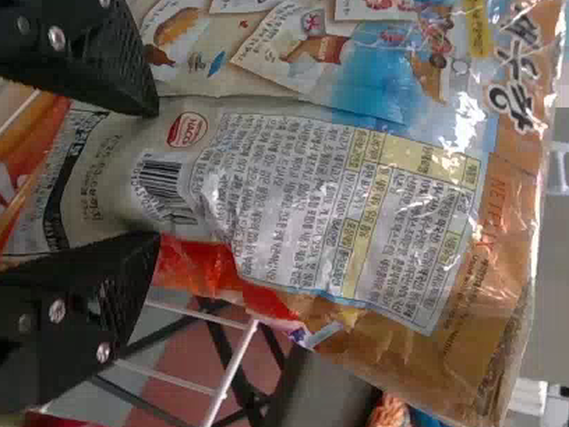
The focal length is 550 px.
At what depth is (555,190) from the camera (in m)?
1.269

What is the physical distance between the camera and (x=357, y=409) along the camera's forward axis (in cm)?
98.4

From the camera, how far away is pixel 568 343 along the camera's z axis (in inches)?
59.96

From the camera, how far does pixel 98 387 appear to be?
4.473ft

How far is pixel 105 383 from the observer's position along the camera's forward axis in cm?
126.3

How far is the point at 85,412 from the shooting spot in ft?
4.450

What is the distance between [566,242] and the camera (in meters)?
1.293

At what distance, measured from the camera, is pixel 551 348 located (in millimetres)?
1589

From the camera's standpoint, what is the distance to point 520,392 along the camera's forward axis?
204.5cm
